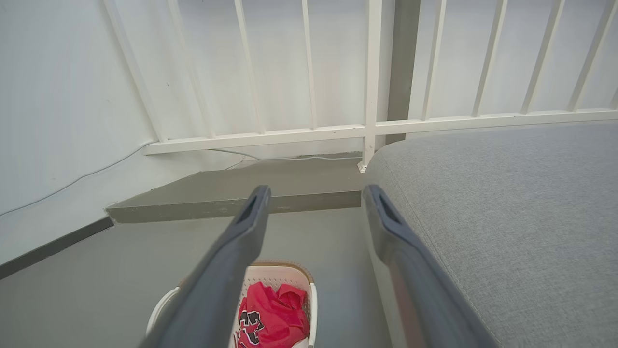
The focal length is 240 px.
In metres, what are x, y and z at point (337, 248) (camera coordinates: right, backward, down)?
(0.085, -0.704, 0.224)

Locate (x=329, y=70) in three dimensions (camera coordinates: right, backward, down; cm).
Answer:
(8.8, -100.0, -44.0)

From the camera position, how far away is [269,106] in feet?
3.518

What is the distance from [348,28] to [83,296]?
1250 millimetres

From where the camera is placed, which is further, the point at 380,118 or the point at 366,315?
the point at 380,118

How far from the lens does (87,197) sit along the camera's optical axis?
0.812m

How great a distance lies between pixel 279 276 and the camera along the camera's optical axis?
1.671 ft

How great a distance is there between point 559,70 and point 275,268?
1146 millimetres

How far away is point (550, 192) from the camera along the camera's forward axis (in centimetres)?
29.8

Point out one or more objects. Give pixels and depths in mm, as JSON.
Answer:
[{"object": "basket", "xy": [283, 272], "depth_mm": 506}]

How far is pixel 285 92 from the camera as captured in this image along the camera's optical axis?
1.043 meters

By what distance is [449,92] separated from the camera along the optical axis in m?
0.899

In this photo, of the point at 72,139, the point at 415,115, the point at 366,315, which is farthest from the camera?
the point at 415,115

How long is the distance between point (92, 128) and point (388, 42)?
3.754 ft

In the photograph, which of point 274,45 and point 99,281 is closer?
point 99,281

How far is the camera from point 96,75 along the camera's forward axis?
727mm

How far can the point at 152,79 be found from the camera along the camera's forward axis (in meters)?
0.839

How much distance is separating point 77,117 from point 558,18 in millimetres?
1567
